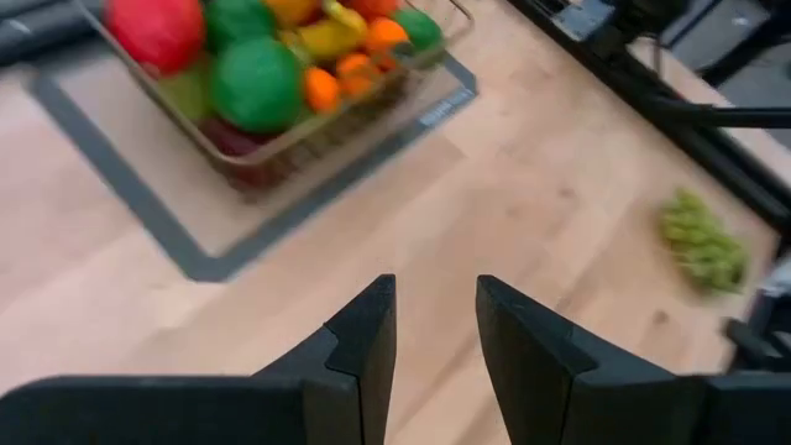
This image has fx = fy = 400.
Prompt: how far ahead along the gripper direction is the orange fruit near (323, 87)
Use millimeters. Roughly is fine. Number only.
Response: 266

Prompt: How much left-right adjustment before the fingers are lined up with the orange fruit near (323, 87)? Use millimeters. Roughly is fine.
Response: left: 76

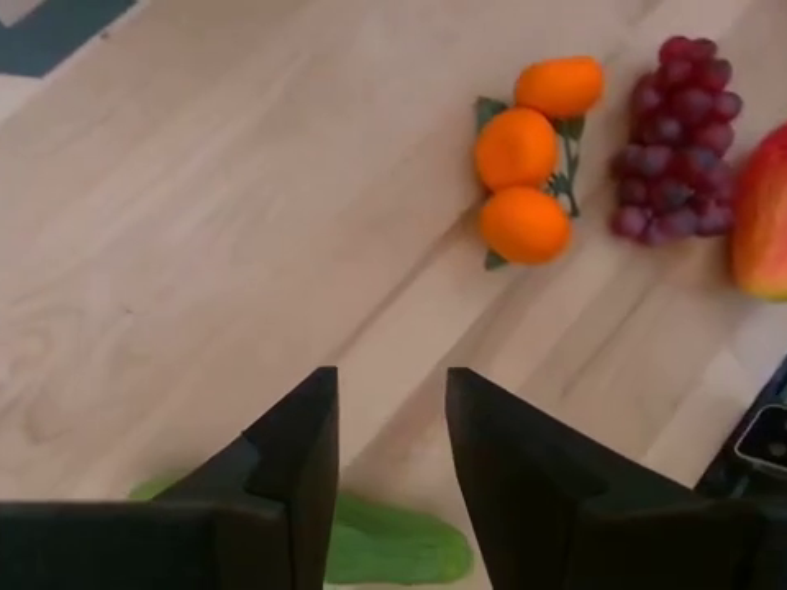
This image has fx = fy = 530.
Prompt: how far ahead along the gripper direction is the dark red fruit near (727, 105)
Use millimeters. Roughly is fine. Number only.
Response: 208

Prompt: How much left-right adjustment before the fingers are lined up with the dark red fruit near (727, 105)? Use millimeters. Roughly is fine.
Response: right: 199

